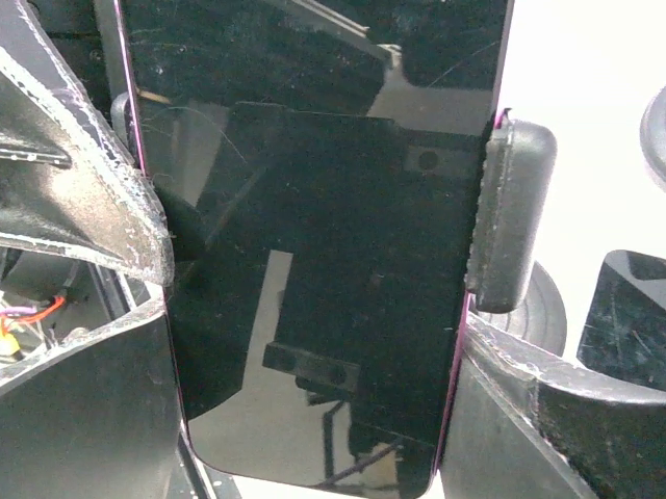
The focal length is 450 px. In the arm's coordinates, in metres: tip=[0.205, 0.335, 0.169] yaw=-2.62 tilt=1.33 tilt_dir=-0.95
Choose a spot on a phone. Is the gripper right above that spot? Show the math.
Phone: at (316, 104)
Going straight down, the gripper lands at: (307, 302)
Error right in the picture ≈ 0.034 m
Error up in the picture ≈ 0.006 m
Picture right, in the arm's axes = (cos(yaw), sin(yaw)) = (cos(-2.62), sin(-2.62)) = (-0.867, -0.498)
Picture up, in the arm's axes = (-sin(yaw), cos(yaw)) = (0.498, -0.867)
Move = error right × picture right + error up × picture up = 0.034 × (-0.867, -0.498) + 0.006 × (0.498, -0.867) = (-0.026, -0.022) m
New position = tip + move = (0.205, 0.335) + (-0.026, -0.022) = (0.179, 0.313) m
Distance to move = √((-0.026)² + (-0.022)²) = 0.034 m
Lined up (within 0.02 m)? 0.034 ≥ 0.02, so no
